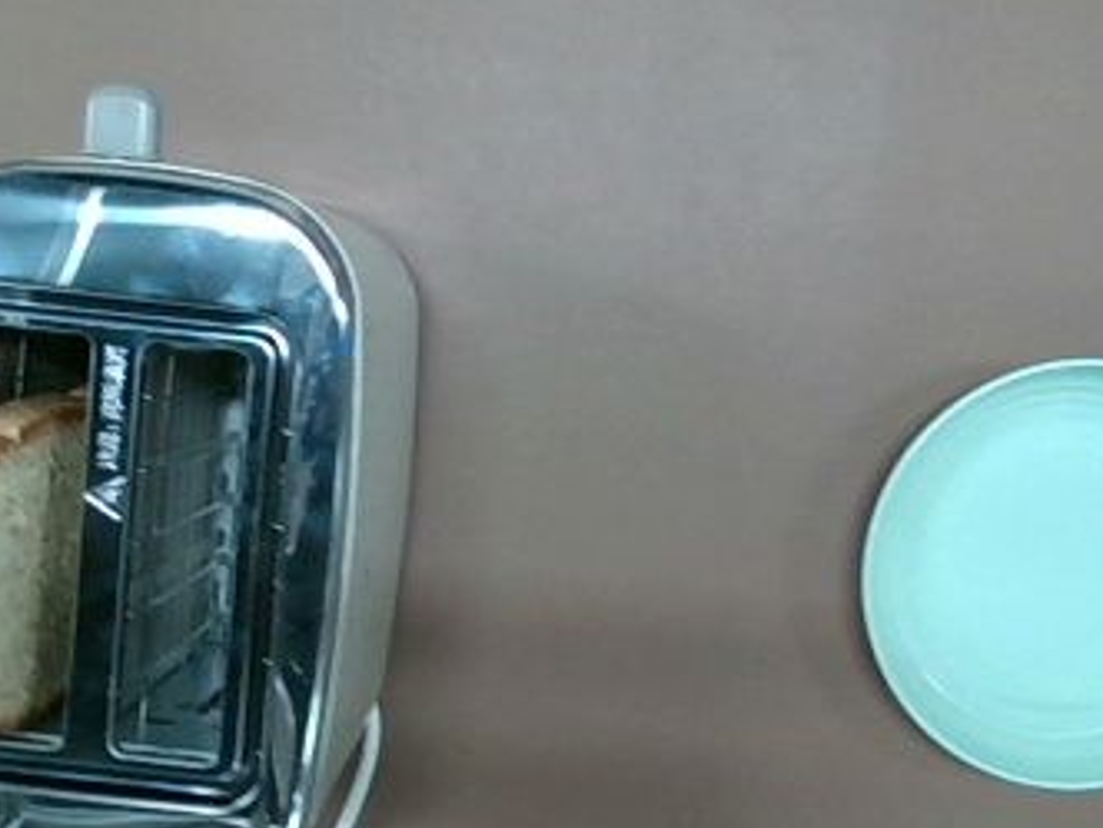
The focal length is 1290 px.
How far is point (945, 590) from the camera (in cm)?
59.9
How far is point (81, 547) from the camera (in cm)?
42.2
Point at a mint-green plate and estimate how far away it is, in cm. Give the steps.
Location: (1081, 543)
Opposite edges: (1079, 360), (1079, 786)
Apparent span = 786 - 360 = 426 px
Real span ≈ 19.8 cm
Depth = focal length · real span / apparent span = 1290 · 19.8 / 426 = 60.0 cm
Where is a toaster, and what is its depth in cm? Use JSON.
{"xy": [227, 324], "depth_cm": 41.6}
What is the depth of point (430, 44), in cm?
58.5
